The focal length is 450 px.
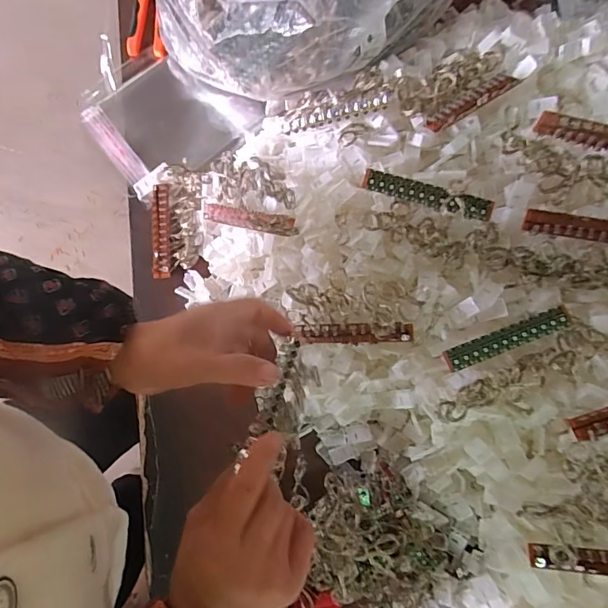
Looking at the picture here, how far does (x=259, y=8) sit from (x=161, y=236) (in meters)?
0.276

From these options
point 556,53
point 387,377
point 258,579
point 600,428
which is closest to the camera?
point 258,579

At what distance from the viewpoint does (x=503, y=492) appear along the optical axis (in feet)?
1.509

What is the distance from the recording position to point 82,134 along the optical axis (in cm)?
137.2

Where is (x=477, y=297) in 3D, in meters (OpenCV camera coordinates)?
(0.171, -0.005, 0.469)

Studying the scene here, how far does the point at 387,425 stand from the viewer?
1.719ft

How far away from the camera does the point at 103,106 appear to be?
0.615 meters

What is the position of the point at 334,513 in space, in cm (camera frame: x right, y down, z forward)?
(3.0, 22.0, 46.2)

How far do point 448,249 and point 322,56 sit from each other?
9.61 inches

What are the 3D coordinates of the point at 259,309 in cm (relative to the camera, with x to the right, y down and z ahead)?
(-3.7, 0.6, 36.0)

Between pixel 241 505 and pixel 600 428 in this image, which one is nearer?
pixel 241 505

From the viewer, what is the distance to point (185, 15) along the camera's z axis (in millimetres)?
552

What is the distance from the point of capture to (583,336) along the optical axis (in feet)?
1.489

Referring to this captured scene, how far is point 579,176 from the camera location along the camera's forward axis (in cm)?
49.8

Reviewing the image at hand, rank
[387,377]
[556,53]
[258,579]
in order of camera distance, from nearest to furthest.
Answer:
[258,579], [387,377], [556,53]

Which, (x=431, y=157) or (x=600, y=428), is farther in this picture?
(x=431, y=157)

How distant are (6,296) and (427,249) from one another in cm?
38.0

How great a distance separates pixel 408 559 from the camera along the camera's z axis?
46.4 cm

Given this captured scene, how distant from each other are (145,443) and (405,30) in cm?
57.3

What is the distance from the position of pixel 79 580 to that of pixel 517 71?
63.3cm

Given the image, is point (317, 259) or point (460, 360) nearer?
point (460, 360)

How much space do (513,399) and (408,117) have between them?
1.037 ft

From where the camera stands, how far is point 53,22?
4.936 feet
